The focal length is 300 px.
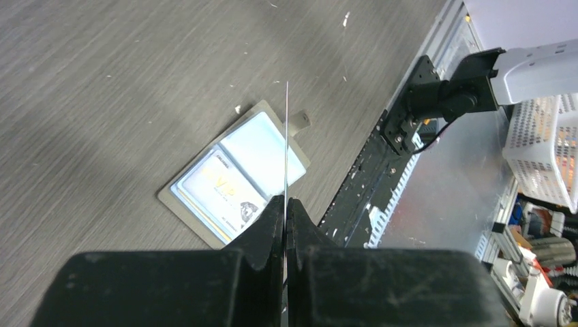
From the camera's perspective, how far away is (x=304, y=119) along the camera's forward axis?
346 millimetres

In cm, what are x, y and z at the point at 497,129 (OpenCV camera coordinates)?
(54.3, -9.0, 76.0)

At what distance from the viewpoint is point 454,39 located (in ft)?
2.048

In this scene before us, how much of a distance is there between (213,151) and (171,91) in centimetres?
7.4

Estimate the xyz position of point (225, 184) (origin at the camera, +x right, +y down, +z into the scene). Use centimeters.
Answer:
(-7.0, 2.2, 32.5)

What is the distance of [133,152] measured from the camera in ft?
0.929

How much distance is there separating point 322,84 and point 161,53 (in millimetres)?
214

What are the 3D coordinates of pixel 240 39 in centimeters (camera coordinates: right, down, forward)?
(-5.7, -14.6, 34.5)

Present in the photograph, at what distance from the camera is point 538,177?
0.718m

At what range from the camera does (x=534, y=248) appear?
2913 millimetres

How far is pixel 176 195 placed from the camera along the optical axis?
0.981 ft

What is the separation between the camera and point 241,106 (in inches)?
13.68

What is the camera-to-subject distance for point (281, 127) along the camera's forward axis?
13.83 inches

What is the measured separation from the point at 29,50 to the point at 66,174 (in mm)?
105

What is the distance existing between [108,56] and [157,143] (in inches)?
3.52

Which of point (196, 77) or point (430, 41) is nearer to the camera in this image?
point (196, 77)

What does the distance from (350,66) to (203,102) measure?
241 mm

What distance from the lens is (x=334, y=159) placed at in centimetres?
43.6

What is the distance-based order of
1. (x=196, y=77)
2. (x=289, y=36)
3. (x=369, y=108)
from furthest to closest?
(x=369, y=108), (x=289, y=36), (x=196, y=77)

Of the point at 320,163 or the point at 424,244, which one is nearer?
the point at 320,163

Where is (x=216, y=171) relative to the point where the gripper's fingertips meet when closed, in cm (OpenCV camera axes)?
(-7.5, -1.1, 16.9)

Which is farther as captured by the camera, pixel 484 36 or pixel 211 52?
pixel 484 36

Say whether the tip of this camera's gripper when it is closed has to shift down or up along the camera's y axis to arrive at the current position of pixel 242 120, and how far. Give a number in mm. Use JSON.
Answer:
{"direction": "up", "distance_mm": 68}

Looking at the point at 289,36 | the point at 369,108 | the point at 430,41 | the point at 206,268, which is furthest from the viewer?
the point at 430,41

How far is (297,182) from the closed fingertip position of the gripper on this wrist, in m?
0.249

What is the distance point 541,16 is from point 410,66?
30.4cm

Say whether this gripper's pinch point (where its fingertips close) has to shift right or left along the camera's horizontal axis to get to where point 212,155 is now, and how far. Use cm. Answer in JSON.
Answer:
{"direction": "left", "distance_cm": 7.9}
